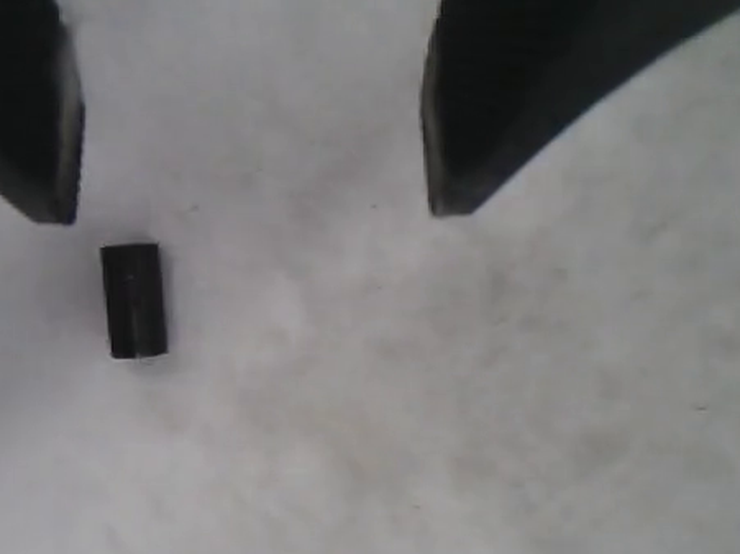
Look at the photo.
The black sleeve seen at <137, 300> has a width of 0.018 m.
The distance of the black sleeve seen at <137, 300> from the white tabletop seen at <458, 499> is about 0.118 m.
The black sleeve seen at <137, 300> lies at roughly 0.255 m from the camera.
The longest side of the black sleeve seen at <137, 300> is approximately 0.036 m.
